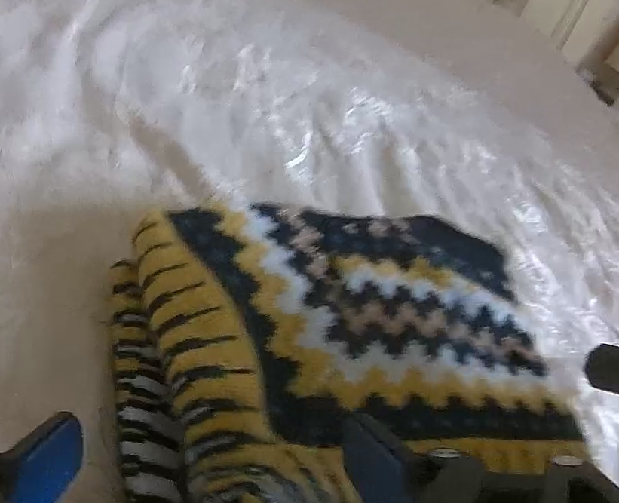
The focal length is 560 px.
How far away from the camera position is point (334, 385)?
0.18m

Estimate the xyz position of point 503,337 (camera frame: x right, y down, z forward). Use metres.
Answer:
(0.092, 0.038, 0.251)

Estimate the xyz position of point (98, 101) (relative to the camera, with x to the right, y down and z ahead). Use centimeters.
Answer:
(-12.3, -9.2, 31.2)

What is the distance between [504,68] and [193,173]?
795mm

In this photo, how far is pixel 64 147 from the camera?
267 mm

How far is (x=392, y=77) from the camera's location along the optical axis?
1.963ft

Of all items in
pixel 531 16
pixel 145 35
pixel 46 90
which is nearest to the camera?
pixel 46 90

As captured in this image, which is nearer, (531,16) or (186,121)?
(186,121)

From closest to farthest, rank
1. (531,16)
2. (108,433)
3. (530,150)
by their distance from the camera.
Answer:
1. (108,433)
2. (530,150)
3. (531,16)

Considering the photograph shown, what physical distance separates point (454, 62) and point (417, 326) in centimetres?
67.7

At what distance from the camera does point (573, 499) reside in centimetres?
8.4

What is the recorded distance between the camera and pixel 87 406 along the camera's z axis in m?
0.17

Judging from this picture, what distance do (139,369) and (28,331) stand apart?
0.145ft

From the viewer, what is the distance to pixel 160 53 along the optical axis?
394 millimetres

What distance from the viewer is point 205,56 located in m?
0.42

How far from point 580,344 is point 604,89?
161.1 centimetres

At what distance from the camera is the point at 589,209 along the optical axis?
1.886 ft

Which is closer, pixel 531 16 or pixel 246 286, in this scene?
pixel 246 286

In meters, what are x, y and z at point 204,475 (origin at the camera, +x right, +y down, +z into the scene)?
(-0.026, 0.058, 0.137)

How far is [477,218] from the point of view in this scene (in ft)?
1.38

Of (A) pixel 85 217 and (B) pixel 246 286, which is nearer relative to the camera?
(B) pixel 246 286

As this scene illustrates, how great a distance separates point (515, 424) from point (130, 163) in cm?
22.3

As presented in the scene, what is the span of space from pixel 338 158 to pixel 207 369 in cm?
25.1
